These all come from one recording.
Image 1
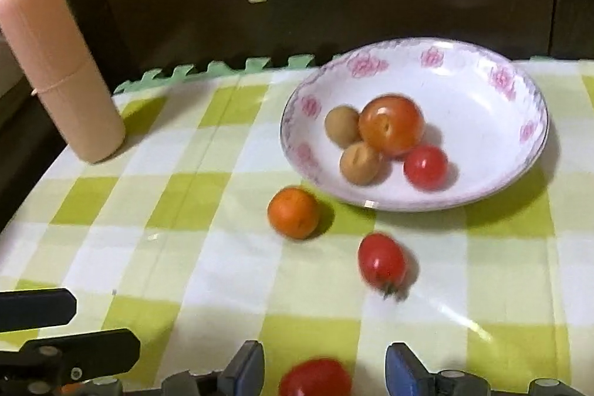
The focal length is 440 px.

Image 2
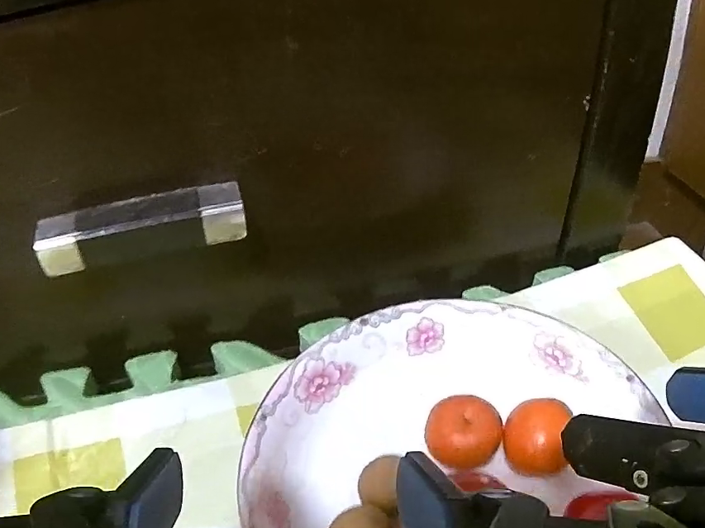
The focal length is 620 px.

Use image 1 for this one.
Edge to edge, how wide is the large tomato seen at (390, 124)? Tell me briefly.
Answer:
Best guess: 0.040 m.
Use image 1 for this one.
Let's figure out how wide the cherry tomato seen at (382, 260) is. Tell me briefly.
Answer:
Somewhere near 0.032 m.
